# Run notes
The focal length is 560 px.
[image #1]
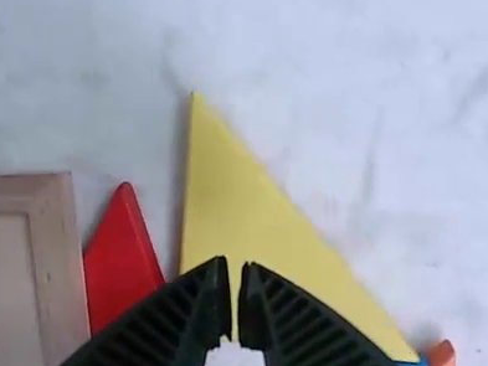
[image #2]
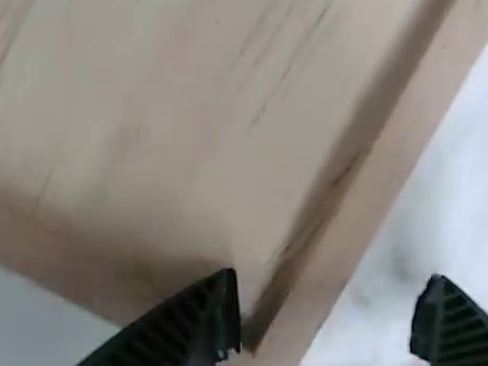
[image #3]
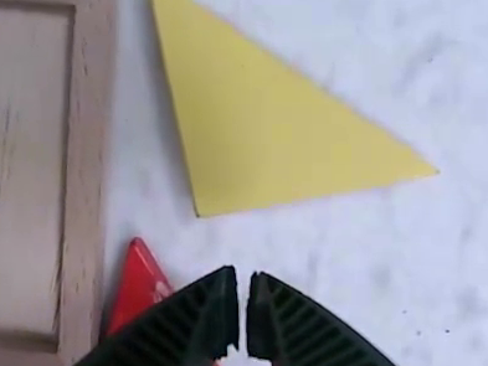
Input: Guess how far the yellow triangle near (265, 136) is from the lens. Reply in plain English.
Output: Approximately 15.7 centimetres.
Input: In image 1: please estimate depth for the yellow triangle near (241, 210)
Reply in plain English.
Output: That's 15.4 centimetres.
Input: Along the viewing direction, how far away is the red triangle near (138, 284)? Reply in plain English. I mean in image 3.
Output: It's roughly 16.5 centimetres from the lens.
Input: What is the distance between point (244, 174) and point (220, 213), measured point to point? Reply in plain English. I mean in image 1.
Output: They're about 1.3 centimetres apart.
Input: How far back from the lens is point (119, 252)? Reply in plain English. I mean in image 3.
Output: Maybe 17.2 centimetres.
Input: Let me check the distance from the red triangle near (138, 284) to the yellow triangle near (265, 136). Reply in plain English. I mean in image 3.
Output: They're about 5.7 centimetres apart.
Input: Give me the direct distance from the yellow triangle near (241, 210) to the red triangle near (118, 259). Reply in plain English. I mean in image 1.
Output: 3.8 centimetres or so.
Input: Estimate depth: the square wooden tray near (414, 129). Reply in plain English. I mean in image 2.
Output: I'd say 11.4 centimetres.
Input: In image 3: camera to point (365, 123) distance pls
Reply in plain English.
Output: Maybe 15.6 centimetres.
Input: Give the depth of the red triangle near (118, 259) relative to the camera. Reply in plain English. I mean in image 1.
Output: 15.9 centimetres.
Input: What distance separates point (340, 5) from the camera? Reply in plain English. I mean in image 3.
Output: That's 16.1 centimetres.
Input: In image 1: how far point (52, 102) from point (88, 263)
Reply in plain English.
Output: About 4.8 centimetres apart.
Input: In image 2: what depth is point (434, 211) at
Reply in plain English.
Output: Close to 12.1 centimetres.
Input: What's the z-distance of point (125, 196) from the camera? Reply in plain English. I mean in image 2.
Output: Point (125, 196) sits about 12.2 centimetres away.
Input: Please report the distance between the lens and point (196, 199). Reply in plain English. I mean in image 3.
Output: Maybe 15.9 centimetres.
